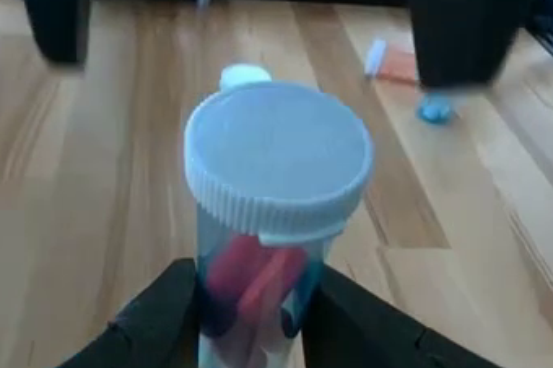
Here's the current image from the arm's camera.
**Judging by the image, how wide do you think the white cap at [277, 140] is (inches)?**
Maybe 1.0 in.

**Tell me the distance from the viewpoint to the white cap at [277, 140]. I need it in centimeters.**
Roughly 7.2 cm.

